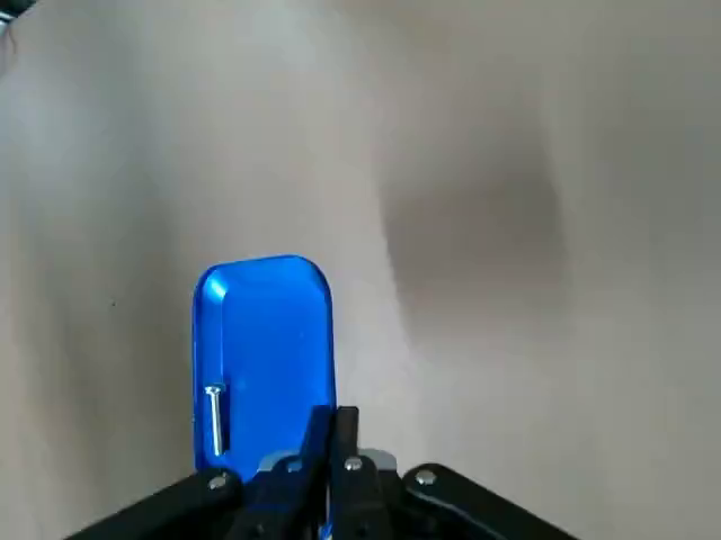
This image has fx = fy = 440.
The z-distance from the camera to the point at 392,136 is 26.7 cm.
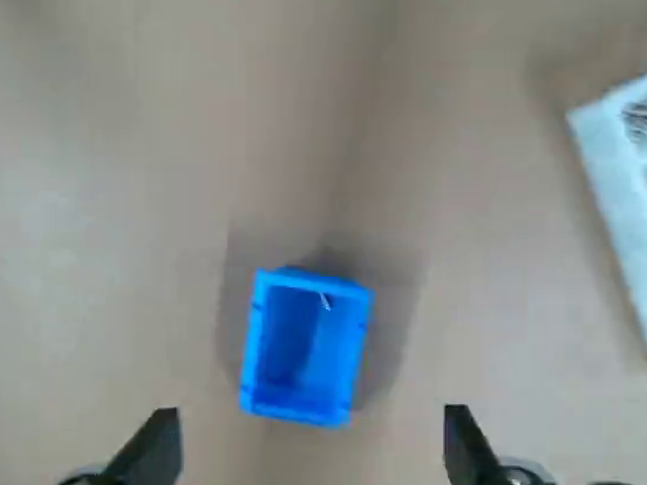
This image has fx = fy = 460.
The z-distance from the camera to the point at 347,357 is 45.7 cm.
